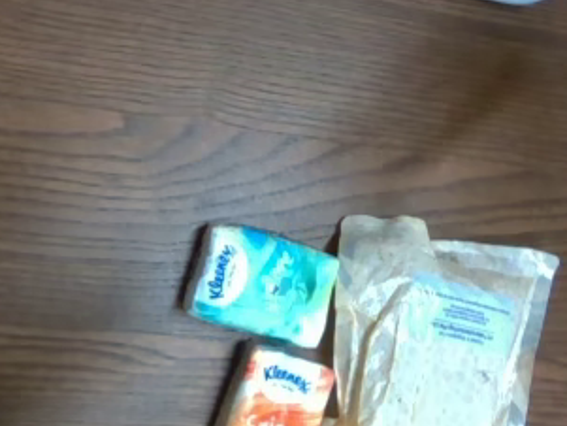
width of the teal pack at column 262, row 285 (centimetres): 7.4
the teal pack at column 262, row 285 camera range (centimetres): 32.8
